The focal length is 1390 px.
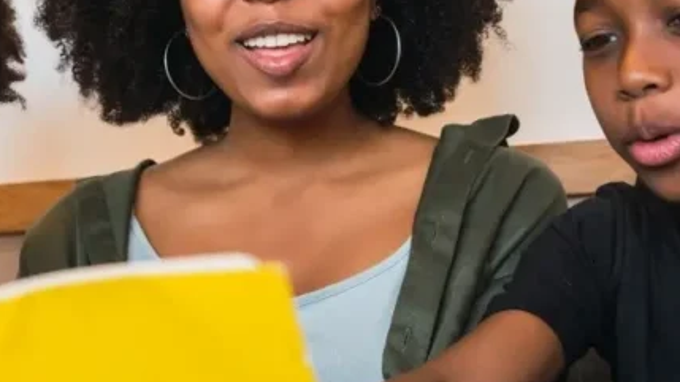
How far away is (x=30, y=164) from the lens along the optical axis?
161 cm

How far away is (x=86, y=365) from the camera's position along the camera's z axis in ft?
1.51

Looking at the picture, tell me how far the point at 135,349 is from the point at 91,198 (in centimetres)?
72

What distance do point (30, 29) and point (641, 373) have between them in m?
0.93

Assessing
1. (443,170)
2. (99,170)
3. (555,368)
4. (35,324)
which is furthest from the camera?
(99,170)

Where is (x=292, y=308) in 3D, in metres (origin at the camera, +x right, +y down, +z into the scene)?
(-0.02, 0.04, 0.45)

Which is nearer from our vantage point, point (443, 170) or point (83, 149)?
point (443, 170)

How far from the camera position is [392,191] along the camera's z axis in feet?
3.71

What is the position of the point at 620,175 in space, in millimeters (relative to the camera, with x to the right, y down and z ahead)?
(282, -16, 1405)

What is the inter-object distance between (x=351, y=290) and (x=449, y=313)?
0.09 meters

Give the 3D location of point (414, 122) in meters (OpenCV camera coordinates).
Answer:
(0.08, -0.07, 1.51)

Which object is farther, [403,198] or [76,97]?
[76,97]

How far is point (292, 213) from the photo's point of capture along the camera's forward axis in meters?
1.14

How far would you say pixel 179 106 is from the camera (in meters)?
1.30

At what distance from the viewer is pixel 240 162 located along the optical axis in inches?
46.8

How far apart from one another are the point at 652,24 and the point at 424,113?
0.44 meters

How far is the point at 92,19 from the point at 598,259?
21.4 inches

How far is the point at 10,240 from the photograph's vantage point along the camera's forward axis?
5.20ft

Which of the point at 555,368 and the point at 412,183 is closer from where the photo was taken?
the point at 555,368

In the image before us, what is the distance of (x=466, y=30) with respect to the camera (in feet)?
4.08

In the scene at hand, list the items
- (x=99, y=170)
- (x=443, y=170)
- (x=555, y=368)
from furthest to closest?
(x=99, y=170) > (x=443, y=170) > (x=555, y=368)

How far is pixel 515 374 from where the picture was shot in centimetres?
89

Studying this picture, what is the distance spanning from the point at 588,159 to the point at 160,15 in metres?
0.46
